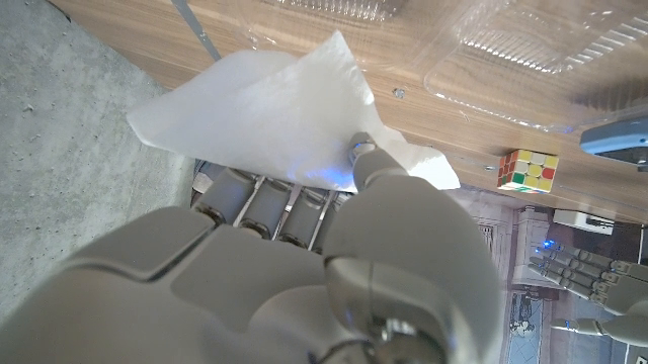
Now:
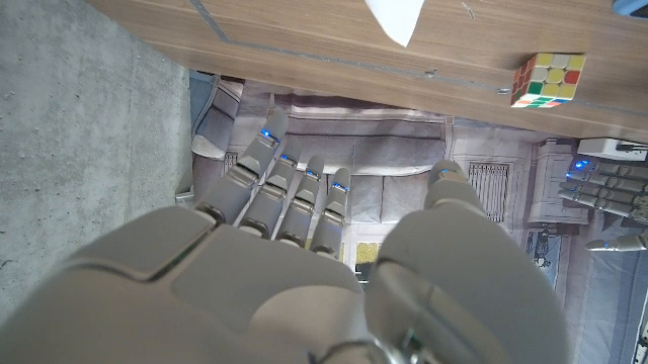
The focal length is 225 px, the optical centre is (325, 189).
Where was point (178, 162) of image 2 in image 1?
[177, 196]
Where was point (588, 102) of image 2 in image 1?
[561, 185]
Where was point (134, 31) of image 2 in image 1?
[159, 80]
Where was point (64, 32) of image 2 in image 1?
[97, 81]
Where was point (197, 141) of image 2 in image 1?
[199, 178]
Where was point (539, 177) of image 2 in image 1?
[520, 241]
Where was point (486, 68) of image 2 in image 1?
[475, 151]
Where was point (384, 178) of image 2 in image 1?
hidden
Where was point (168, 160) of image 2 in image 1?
[167, 194]
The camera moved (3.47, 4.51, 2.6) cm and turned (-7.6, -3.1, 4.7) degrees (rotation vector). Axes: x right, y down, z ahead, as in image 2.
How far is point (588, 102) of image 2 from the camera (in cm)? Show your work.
In image 1: (561, 185)
Lens distortion: small, but non-square pixels can throw off triangulation
Depth ≈ 48.3 cm
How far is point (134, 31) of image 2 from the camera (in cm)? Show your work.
In image 1: (159, 80)
Lens distortion: small, but non-square pixels can throw off triangulation
Depth ≈ 50.2 cm
